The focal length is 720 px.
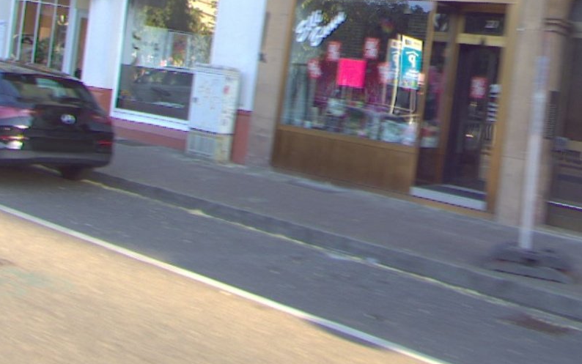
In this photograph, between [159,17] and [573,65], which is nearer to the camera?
[573,65]

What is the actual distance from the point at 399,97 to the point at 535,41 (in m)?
3.32

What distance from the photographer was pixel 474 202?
30.6ft

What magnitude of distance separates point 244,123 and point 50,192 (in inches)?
148

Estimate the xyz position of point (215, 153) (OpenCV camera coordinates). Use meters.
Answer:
(-1.16, -0.46, 12.28)

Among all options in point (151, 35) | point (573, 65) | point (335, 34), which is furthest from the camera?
point (151, 35)

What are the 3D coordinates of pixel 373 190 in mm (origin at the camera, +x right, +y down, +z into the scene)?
(1197, 125, 10490)

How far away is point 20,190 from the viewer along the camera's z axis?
913 cm

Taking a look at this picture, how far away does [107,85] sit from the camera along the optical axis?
592 inches

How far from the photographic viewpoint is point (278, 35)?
11.8 metres

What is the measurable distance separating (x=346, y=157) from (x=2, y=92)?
443 cm

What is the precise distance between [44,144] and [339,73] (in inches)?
188

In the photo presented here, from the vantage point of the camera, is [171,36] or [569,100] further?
[171,36]

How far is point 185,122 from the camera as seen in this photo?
45.1 feet

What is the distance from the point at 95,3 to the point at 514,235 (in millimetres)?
10147

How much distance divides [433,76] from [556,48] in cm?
266

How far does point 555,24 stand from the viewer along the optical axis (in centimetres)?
855

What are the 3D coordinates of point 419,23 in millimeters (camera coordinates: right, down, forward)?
(2678, -3224, 14901)

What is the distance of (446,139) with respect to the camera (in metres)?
10.4

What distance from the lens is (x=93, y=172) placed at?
33.9 feet

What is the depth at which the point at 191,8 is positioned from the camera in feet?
59.0

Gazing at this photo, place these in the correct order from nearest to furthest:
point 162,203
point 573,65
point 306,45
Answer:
point 573,65
point 162,203
point 306,45
